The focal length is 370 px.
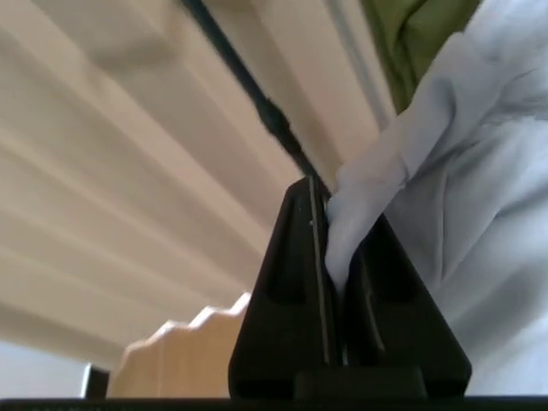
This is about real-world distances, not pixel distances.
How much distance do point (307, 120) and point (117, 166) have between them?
1.371 ft

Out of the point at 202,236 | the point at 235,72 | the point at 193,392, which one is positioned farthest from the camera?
the point at 193,392

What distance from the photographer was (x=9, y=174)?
78.2cm

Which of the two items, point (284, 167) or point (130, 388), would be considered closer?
point (284, 167)

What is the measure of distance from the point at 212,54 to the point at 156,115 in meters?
0.163

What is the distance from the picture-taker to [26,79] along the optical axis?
64.5 cm

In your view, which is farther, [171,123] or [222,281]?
[222,281]

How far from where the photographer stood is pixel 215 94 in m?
0.748

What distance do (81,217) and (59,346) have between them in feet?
2.473

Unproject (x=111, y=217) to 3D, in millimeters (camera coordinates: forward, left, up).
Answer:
(922, 390, -29)

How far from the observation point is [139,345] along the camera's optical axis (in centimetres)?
157.0

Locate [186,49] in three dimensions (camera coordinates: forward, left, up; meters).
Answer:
(0.662, 0.152, 0.273)

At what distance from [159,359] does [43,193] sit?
35.70 inches

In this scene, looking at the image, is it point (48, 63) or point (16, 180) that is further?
point (16, 180)

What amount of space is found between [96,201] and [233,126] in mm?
357

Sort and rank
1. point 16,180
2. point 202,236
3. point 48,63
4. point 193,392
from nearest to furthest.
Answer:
point 48,63, point 16,180, point 202,236, point 193,392

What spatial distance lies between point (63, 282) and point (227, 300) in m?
0.527

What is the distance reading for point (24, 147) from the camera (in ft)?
2.398

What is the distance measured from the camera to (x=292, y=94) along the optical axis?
29.62 inches

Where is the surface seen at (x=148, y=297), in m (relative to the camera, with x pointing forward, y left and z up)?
(1.283, 0.420, -0.310)

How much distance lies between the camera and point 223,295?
133.6cm

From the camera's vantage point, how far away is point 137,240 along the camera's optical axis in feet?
3.316

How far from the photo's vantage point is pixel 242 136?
84.3 cm
